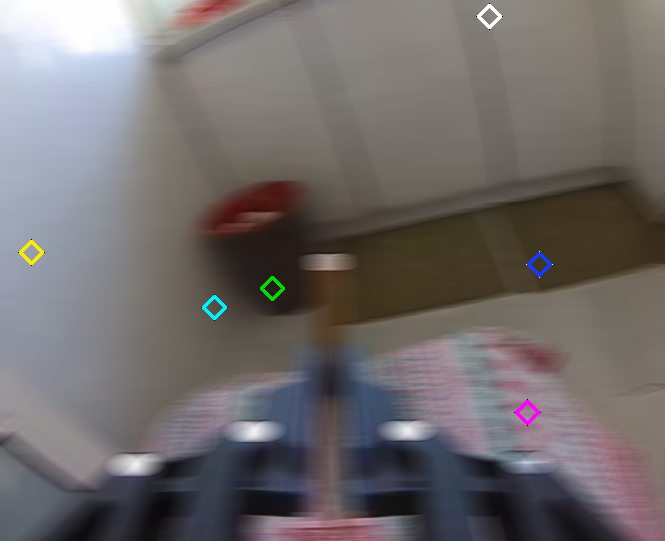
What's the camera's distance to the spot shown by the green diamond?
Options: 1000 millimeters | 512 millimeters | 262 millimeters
1000 millimeters
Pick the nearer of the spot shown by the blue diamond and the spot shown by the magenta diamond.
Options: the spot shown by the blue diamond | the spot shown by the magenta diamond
the spot shown by the magenta diamond
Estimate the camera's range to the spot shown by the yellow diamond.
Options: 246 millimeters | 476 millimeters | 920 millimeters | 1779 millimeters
476 millimeters
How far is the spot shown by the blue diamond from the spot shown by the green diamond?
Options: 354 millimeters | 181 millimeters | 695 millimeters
695 millimeters
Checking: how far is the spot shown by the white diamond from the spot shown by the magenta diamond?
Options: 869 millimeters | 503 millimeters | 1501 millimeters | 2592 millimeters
869 millimeters
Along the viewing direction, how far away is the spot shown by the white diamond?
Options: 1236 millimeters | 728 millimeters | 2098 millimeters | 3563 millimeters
728 millimeters
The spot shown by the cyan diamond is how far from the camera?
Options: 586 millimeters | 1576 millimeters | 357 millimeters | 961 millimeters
961 millimeters
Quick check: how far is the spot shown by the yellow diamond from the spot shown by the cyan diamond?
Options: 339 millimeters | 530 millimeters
530 millimeters
